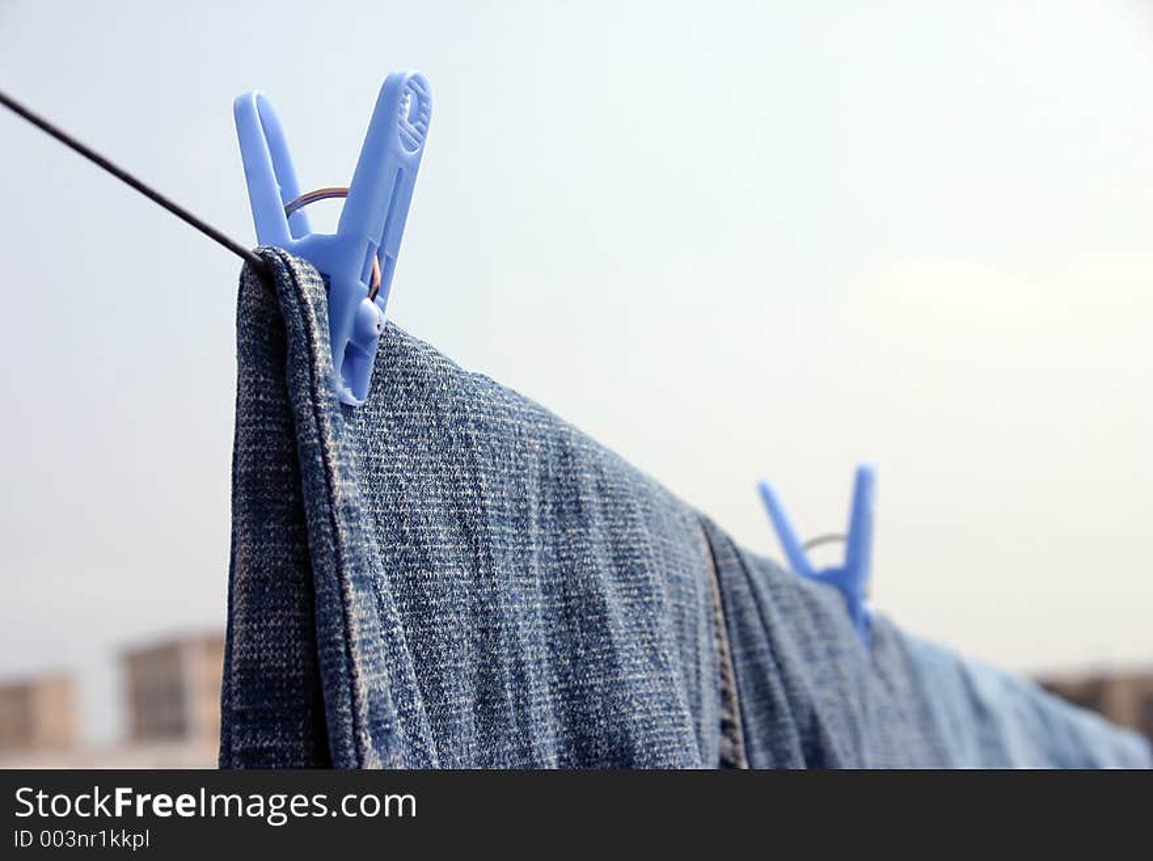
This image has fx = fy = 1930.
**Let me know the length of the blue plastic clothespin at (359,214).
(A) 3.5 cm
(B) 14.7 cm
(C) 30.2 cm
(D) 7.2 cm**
(D)

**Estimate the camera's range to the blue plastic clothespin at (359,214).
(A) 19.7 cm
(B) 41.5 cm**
(B)

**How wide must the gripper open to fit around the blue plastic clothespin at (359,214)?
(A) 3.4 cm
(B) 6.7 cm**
(A)

